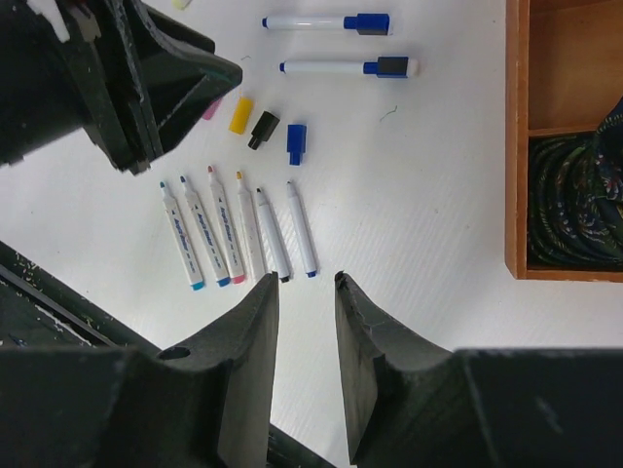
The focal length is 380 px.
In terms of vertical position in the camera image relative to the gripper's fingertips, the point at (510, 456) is further down.
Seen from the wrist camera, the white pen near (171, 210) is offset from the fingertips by 0.133 m to the left.
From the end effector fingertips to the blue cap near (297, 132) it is 0.192 m.
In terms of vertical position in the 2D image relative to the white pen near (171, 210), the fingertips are further down.
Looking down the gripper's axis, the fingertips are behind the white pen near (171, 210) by 0.170 m.
